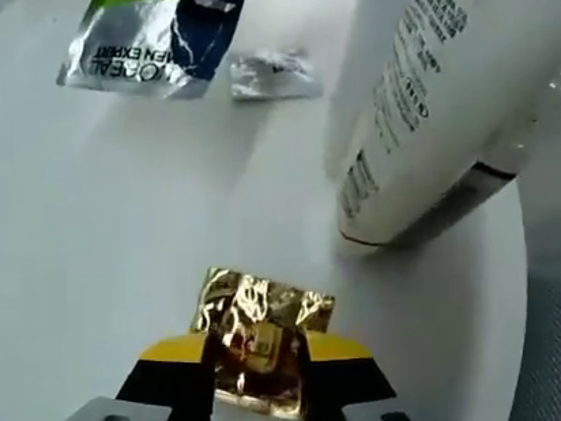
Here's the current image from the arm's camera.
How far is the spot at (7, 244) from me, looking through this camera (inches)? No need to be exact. 5 inches.
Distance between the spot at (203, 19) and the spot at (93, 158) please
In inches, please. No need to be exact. 4 inches.
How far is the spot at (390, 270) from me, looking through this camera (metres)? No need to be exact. 0.14 metres.
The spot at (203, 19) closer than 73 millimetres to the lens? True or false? False.
